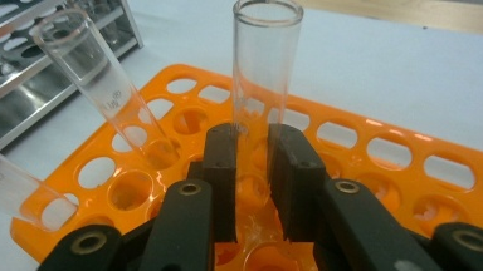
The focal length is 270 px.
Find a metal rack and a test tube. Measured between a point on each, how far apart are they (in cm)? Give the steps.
Metal rack: at (18, 85), depth ≈ 19.3 cm
Test tube: at (68, 38), depth ≈ 6.7 cm
Gap across the image ≈ 11.3 cm
Depth gap = 19.3 - 6.7 = 12.6 cm
Distance = √(gap across the image² + depth gap²) = √(11.3² + 12.6²) = 16.9 cm
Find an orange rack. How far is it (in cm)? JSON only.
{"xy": [429, 177], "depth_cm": 10.8}
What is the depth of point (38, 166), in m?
0.194
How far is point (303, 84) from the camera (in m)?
0.217
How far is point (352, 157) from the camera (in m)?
0.116
